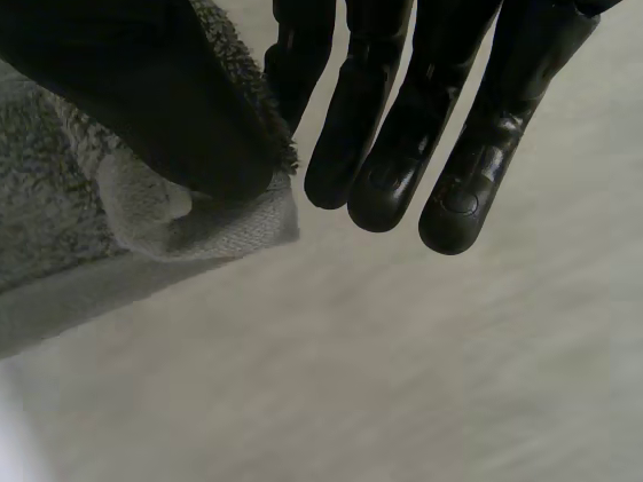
Q1. Distance of the spot at <534, 273> from the lens?
1) 59.9 centimetres
2) 22.7 centimetres
3) 36.9 centimetres
A1. 1

Q2. Report the depth value at the spot at <602, 179>.
1) 96.5 centimetres
2) 60.1 centimetres
3) 37.5 centimetres
A2. 2

Q3. Estimate the distance between the camera and the spot at <619, 139>.
1) 59.6 centimetres
2) 38.5 centimetres
3) 24.9 centimetres
A3. 1

